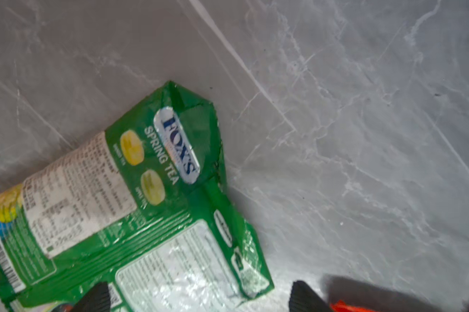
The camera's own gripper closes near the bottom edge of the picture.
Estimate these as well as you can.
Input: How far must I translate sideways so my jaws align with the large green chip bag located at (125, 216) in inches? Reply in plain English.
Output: With respect to the gripper tips, the lateral displacement of the large green chip bag located at (125, 216) is 1.6in to the left.
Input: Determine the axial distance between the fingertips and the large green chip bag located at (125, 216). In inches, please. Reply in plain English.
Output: Ignoring sideways offset, the large green chip bag located at (125, 216) is ahead of the fingertips along the gripper's axis by 1.8in.
